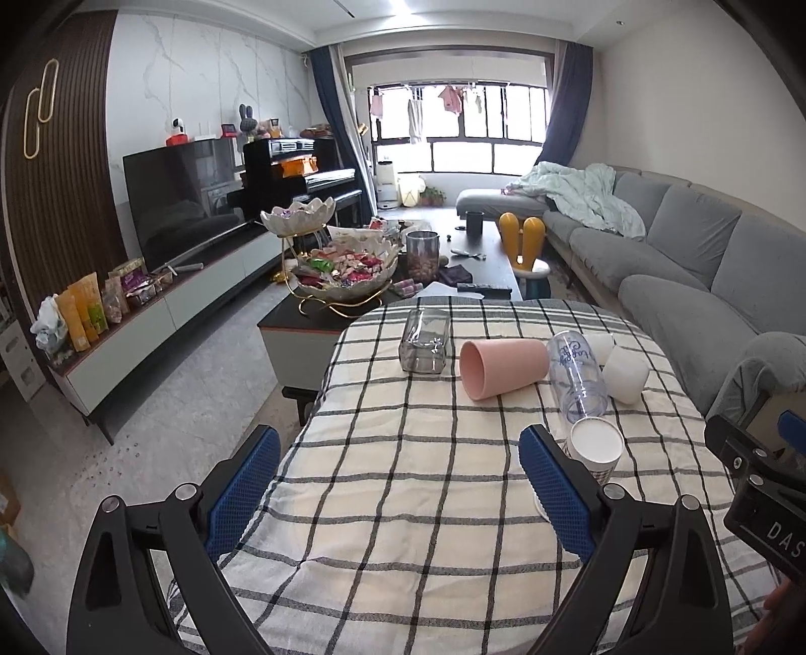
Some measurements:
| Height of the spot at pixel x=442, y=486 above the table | 0.0 in. |
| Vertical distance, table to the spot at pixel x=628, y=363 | 2.3 in. |
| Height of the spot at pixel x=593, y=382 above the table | 2.1 in. |
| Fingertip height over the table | 7.1 in. |
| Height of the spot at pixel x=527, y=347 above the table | 2.3 in. |
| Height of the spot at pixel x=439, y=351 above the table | 1.6 in. |
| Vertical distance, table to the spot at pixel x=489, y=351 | 2.7 in. |
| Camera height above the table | 11.1 in. |
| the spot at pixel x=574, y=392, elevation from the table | 1.8 in. |
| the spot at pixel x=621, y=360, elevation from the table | 2.4 in. |
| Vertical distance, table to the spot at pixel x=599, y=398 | 1.7 in. |
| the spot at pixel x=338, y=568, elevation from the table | 0.0 in. |
